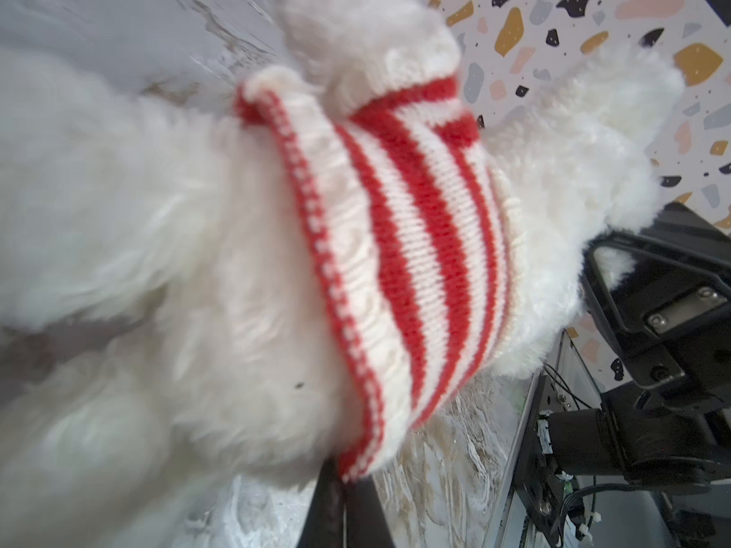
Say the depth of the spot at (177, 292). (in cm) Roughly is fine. 6 cm
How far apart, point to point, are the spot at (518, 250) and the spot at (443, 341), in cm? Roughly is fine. 5 cm
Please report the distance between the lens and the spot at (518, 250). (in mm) 108 mm
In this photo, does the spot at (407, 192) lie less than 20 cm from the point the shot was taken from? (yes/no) yes
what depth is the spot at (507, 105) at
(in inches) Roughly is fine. 24 in
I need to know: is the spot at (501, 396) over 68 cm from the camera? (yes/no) no
